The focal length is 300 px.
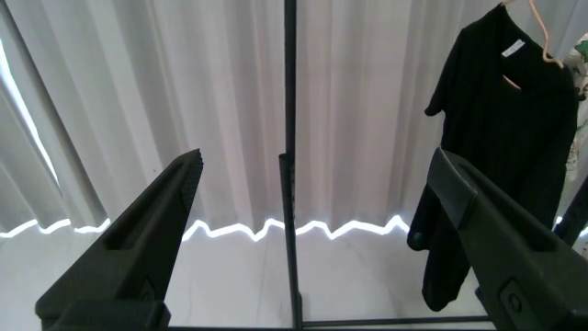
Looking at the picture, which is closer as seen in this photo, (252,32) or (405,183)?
(252,32)

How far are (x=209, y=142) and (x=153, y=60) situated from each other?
381 millimetres

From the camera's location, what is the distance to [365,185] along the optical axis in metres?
1.402

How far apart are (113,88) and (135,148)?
268 mm

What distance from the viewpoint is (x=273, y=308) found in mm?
1167

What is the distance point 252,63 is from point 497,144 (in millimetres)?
870

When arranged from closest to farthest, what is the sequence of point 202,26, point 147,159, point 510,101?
point 510,101 < point 202,26 < point 147,159

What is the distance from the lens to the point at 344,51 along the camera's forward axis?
1.099 metres

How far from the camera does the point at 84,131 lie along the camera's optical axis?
1277 mm

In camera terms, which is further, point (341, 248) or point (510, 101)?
point (341, 248)

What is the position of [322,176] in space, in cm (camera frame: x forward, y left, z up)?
(140.0, -14.5, -3.7)

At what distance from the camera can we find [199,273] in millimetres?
1297

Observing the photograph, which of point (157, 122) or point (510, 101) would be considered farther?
point (157, 122)

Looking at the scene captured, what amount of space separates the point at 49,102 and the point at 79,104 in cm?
13.1

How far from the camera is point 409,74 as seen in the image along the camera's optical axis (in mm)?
1140

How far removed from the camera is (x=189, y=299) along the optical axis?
47.28 inches

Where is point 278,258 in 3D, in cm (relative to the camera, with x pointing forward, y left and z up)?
(135.0, 5.8, -40.8)

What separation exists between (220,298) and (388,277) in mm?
694

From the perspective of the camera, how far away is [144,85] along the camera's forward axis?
3.837ft

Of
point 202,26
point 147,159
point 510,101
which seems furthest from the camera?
point 147,159

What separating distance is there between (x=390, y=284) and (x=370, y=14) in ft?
3.405

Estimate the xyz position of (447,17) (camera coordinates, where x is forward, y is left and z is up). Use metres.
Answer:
(1.028, -0.541, 0.524)

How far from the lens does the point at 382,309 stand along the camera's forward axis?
1.151 metres
